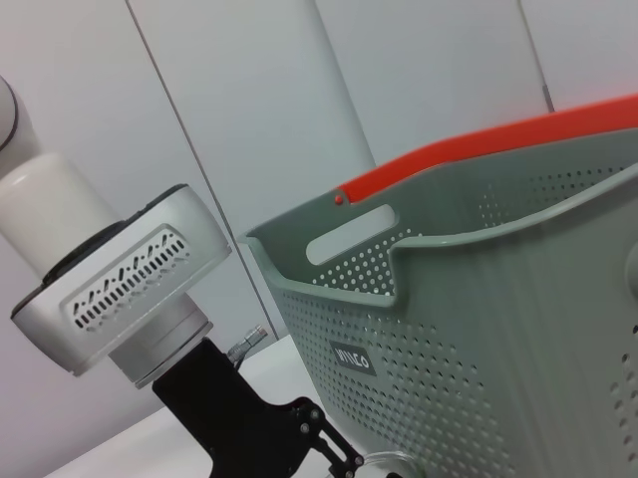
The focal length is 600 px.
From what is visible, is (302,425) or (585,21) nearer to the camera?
(302,425)

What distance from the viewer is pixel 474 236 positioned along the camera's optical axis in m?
0.268

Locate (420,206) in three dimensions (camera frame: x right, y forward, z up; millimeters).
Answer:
(102, 642, 38)

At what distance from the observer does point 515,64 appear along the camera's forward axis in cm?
54.9

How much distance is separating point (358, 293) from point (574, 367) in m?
0.135

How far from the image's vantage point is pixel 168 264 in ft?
1.069

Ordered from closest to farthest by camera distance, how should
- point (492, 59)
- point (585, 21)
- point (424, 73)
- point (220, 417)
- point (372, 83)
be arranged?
point (220, 417)
point (585, 21)
point (492, 59)
point (424, 73)
point (372, 83)

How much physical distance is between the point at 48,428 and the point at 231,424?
1.591 ft

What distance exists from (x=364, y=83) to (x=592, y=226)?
58.5cm

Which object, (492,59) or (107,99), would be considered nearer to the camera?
(492,59)

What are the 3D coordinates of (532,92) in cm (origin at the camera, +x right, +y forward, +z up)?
(18.6, 54.3, 13.4)

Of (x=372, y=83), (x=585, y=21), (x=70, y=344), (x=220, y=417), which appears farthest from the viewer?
(x=372, y=83)

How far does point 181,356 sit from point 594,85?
37.6cm

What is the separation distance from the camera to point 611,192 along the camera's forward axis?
0.262m

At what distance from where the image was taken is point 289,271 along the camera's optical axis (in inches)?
22.77

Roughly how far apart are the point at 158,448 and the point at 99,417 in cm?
14.7

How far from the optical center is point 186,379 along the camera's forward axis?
0.353 metres

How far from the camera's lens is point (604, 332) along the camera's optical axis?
0.283m

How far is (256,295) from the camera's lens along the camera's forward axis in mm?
840

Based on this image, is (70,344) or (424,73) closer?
(70,344)

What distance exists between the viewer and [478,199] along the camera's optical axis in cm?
61.8

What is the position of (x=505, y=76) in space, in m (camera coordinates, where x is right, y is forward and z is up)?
(0.168, 0.566, 0.155)

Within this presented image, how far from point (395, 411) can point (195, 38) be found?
1.906 feet
